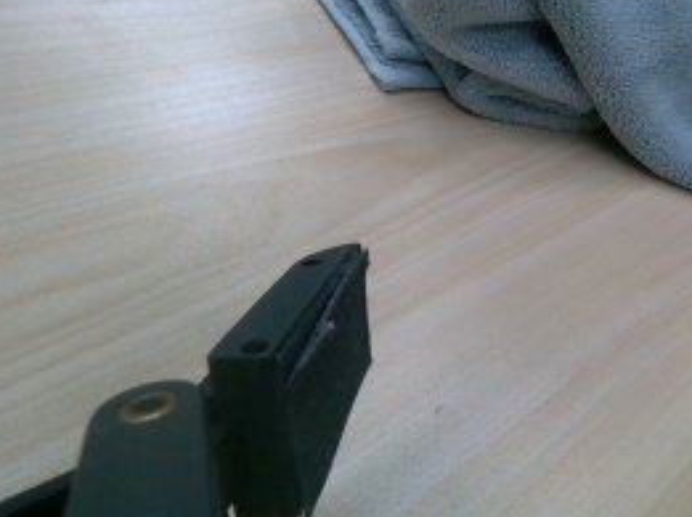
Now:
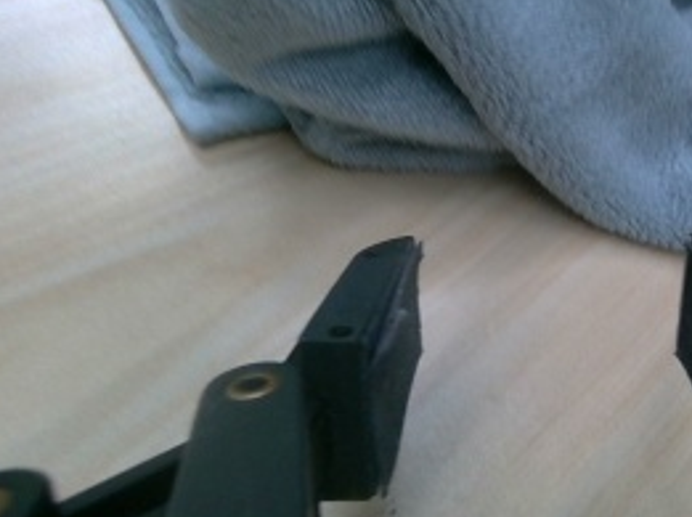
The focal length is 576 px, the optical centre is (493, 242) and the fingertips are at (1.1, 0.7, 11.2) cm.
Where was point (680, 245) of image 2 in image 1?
out of view
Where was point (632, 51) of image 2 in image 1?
[681, 44]
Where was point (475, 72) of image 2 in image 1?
[583, 42]
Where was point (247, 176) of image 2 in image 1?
[416, 113]
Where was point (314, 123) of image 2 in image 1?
[465, 81]
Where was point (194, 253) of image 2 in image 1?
[385, 148]
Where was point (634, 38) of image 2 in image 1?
[684, 36]
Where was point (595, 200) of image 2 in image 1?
[652, 147]
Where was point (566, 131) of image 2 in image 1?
[635, 90]
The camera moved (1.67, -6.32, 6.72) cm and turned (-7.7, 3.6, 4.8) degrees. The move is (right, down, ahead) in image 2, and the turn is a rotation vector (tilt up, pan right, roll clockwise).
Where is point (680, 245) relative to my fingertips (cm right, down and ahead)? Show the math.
Match in image 1: out of view, so can't triangulate
Depth: about 18.1 cm
Right of the camera = (x - centre x) * depth / focal length = (680 - 493) * 18.1 / 576 = 5.9 cm
Down from the camera = (y - centre y) * depth / focal length = (245 - 242) * 18.1 / 576 = 0.1 cm
From the fingertips = (right, down, depth) - fingertips = (5.9, 0.1, 18.1) - (1.1, 0.7, 11.2) = (4.8, -0.6, 6.9) cm
If I closed now, would that point be between the fingertips? no
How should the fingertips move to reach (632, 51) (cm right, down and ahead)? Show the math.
Match in image 1: (681, 44)
Lens distortion: small
Without the rotation = (681, 44) rotated by (7.7, -3.6, -4.8) degrees = (630, -57)
Parallax in y = -57 - 51 = -108 px
Pixels from centre = -57 - 242 = -299 px
Depth = (focal length * move down - pixels from centre * move ahead) / parallax = (576 * (-6.32) - (-299) * 6.72) / (-108) = (-3640.32 - (-2009.28)) / (-108) = -1631.04 / (-108) = 15.1 cm
Right of the camera = (x - centre x) * depth / focal length = (632 - 493) * 15.1 / 576 = 3.6 cm
Down from the camera = (y - centre y) * depth / focal length = (51 - 242) * 15.1 / 576 = -5.0 cm
From the fingertips = (right, down, depth) - fingertips = (3.6, -5.0, 15.1) - (1.1, 0.7, 11.2) = (2.5, -5.7, 3.9) cm
If I closed now, would that point be between the fingertips? no
